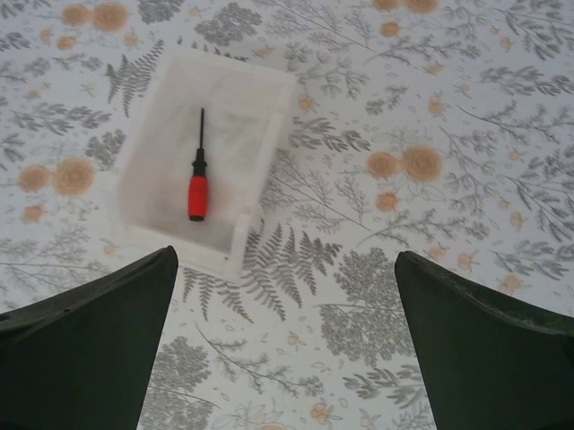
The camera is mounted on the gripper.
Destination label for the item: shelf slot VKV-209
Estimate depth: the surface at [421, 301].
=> I'd estimate 122 mm.
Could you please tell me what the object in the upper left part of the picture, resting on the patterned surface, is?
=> A white plastic bin
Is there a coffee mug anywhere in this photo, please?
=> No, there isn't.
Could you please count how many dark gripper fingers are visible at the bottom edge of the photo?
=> Two
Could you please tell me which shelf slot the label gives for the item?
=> The label gives shelf slot VKV-209.
